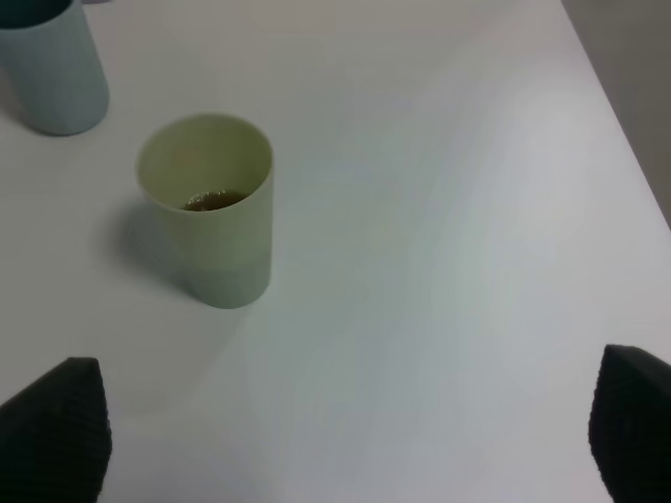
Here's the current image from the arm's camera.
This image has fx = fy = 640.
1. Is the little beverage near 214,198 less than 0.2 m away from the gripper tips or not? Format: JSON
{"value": false}
